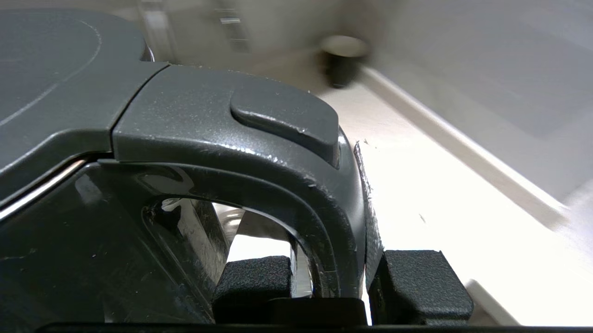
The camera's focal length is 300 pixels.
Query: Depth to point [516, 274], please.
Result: That's 0.447 metres.
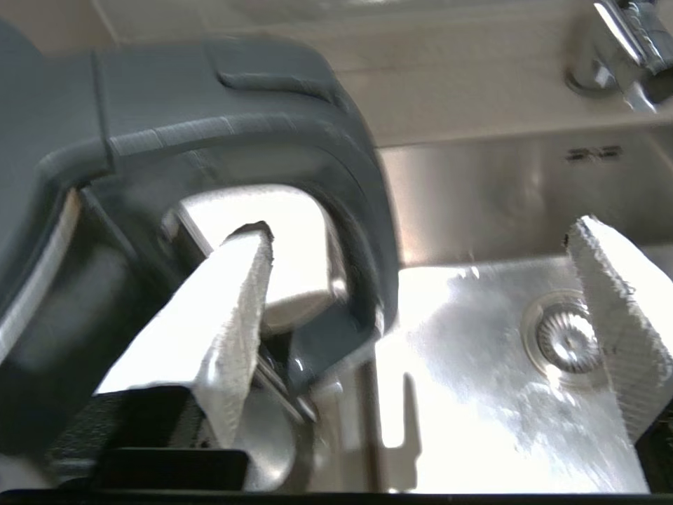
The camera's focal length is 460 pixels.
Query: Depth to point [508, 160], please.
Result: That's 0.386 metres.
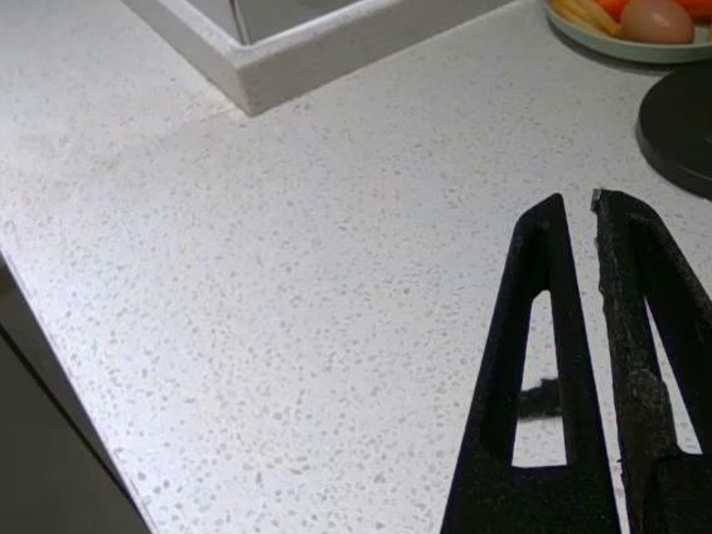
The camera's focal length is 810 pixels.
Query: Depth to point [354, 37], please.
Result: That's 0.603 metres.
